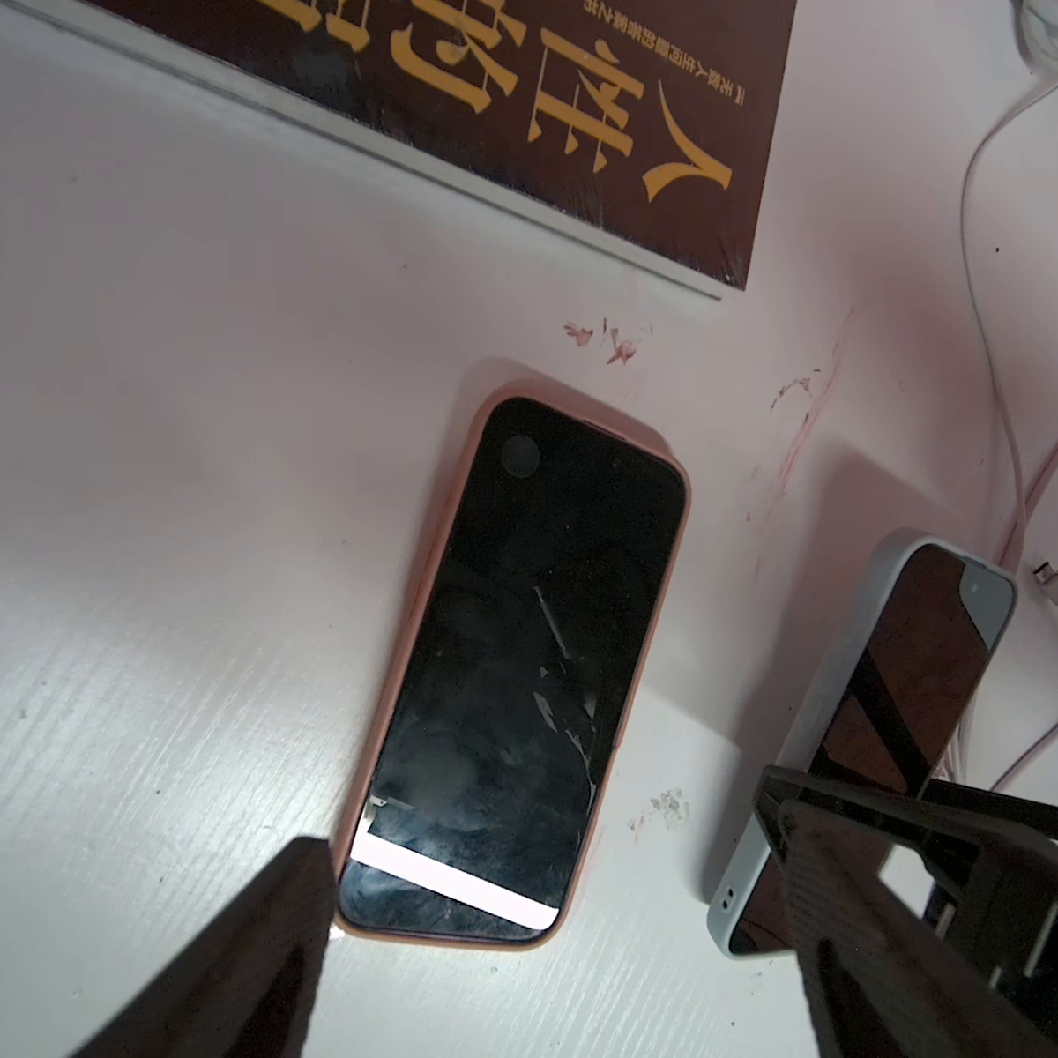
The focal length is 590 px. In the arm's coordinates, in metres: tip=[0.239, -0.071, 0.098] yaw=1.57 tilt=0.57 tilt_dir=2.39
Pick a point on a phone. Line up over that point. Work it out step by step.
Phone: at (510, 685)
Where the gripper would land: (445, 692)
Error right in the picture ≈ 0.020 m
Error up in the picture ≈ 0.000 m
Picture right, in the arm's axes = (cos(yaw), sin(yaw)) = (cos(1.57), sin(1.57)) = (0.001, 1.000)
Picture up, in the arm's axes = (-sin(yaw), cos(yaw)) = (-1.000, 0.001)
Move = error right × picture right + error up × picture up = 0.020 × (0.001, 1.000) + 0.000 × (-1.000, 0.001) = (0.000, 0.020) m
New position = tip + move = (0.239, -0.071) + (0.000, 0.020) = (0.239, -0.051) m
Length of the move = √(0.000² + 0.020²) = 0.02000 m
Lined up already (within 0.02 m)? 0.02000 ≥ 0.02, so no
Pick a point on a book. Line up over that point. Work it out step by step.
Book: at (593, 115)
Where the gripper would land: (445, 692)
Error right in the picture ≈ 0.043 m
Error up in the picture ≈ 0.155 m
Picture right, in the arm's axes = (cos(yaw), sin(yaw)) = (cos(1.57), sin(1.57)) = (0.001, 1.000)
Picture up, in the arm's axes = (-sin(yaw), cos(yaw)) = (-1.000, 0.001)
Move = error right × picture right + error up × picture up = 0.043 × (0.001, 1.000) + 0.155 × (-1.000, 0.001) = (-0.155, 0.043) m
New position = tip + move = (0.239, -0.071) + (-0.155, 0.043) = (0.084, -0.028) m
Length of the move = √((-0.155)² + 0.043²) = 0.161 m
Lined up already (within 0.02 m)? 0.161 ≥ 0.02, so no
